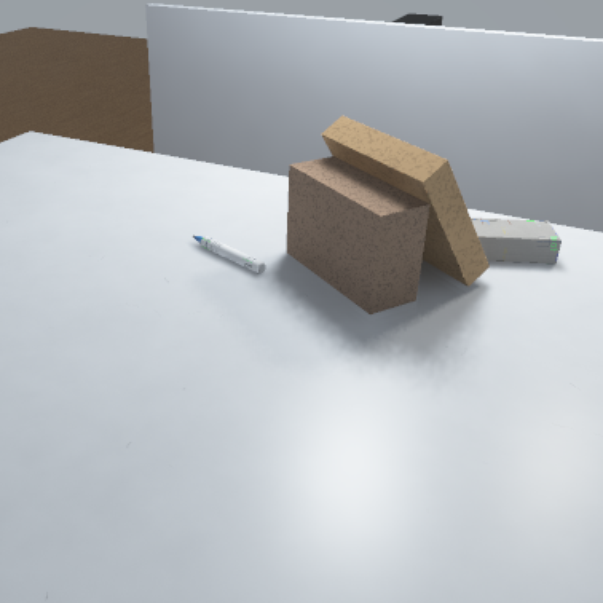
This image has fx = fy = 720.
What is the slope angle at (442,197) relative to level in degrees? 90 degrees
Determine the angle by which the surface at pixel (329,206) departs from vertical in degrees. 0 degrees
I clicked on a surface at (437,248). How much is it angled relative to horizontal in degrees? 58 degrees
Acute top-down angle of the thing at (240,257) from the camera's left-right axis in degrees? 41 degrees
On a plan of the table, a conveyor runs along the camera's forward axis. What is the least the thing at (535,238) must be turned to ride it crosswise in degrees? 2 degrees
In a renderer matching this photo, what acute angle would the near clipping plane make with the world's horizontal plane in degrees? 60 degrees
